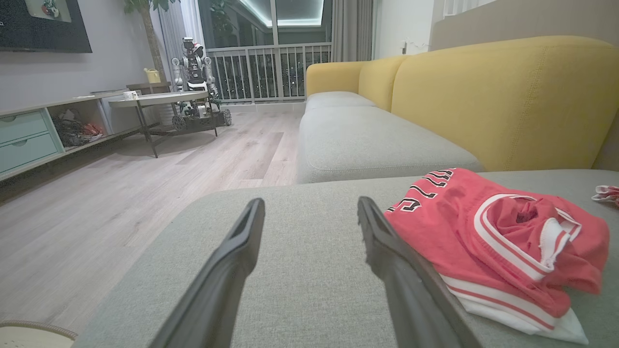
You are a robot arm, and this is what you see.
Q: What distance separates the low table at (160, 98) from the camera?
[a] 1860 mm
[b] 1069 mm
A: [a] 1860 mm
Q: Depth estimate for pixel (321, 120), please.
[a] 1717 mm
[b] 847 mm
[c] 1206 mm
A: [c] 1206 mm
Q: Tell me how far into the scene pixel (418, 204) sits, measured from the camera.
[a] 301 mm
[b] 167 mm
[c] 93 mm
A: [a] 301 mm
Q: Tell me the distance from the camera to pixel (344, 202).
[a] 264 mm
[b] 423 mm
A: [b] 423 mm
Q: please estimate depth for pixel (491, 36)
[a] 1732 mm
[b] 714 mm
[c] 458 mm
[d] 1112 mm
A: [d] 1112 mm
Q: Could you estimate how far pixel (216, 172) is from the camera?
[a] 657 mm
[b] 419 mm
[c] 1029 mm
[d] 1613 mm
A: [d] 1613 mm
